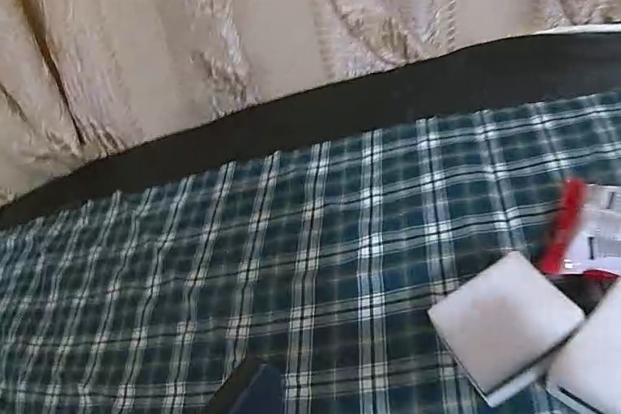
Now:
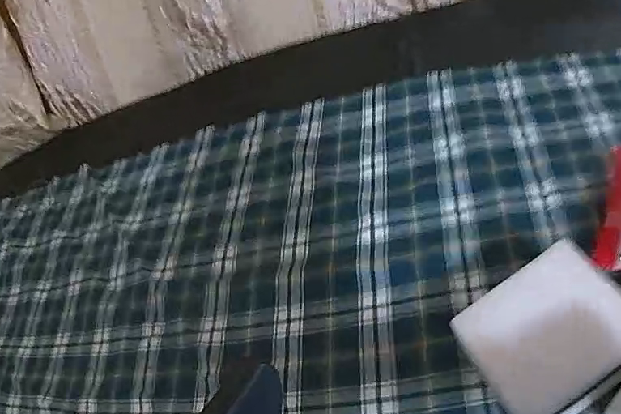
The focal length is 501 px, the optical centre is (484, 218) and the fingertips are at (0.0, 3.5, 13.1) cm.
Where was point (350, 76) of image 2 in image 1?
[351, 120]
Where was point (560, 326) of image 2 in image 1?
[510, 316]
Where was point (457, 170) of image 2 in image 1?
[439, 200]
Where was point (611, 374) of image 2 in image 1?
[549, 353]
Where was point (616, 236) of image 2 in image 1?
[561, 249]
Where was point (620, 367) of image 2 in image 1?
[556, 348]
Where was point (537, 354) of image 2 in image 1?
[492, 337]
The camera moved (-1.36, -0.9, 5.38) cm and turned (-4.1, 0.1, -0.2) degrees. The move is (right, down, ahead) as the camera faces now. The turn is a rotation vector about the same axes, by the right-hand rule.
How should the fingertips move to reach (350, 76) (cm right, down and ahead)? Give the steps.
Match in image 1: (351, 120)
Lens distortion: small
With the camera's turn undone = (351, 120) rotated by (4.1, -0.1, 0.2) degrees = (348, 82)
Disparity in y = 82 − 76 = 6 px, too small to triangulate
Depth by eye ≈ 29.3 cm
Right of the camera ≈ -8.3 cm
Down from the camera ≈ -8.8 cm
Offset = (right, down, depth) − fingertips = (-8.3, -8.8, 29.3) − (0.0, 3.5, 13.1) = (-8.3, -12.3, 16.2) cm
If I closed now, would that point be between the fingertips? no
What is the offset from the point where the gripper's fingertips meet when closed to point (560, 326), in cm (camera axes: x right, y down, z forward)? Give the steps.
Match in image 1: (510, 316)
Lens distortion: small
With the camera's turn undone = (510, 316) rotated by (4.1, -0.1, 0.2) degrees = (509, 279)
Disparity in x = 509 − 560 = -51 px
Pixels from centre = 509 − 484 = 25 px
Depth = (focal length × move right − pixels from centre × move ahead) / disparity = (501 × (-1.36) − 25 × 5.38) / (-51) = (-681.36 − 134.5) / (-51) = -815.86 / (-51) = 16.0 cm
Right of the camera = (x − centre x) × depth / focal length = (560 − 484) × 16.0 / 501 = 2.4 cm
Down from the camera = (y − centre y) × depth / focal length = (326 − 218) × 16.0 / 501 = 3.4 cm
Offset = (right, down, depth) − fingertips = (2.4, 3.4, 16.0) − (0.0, 3.5, 13.1) = (2.4, -0.1, 2.9) cm
If I closed now, would that point be between the fingertips? no
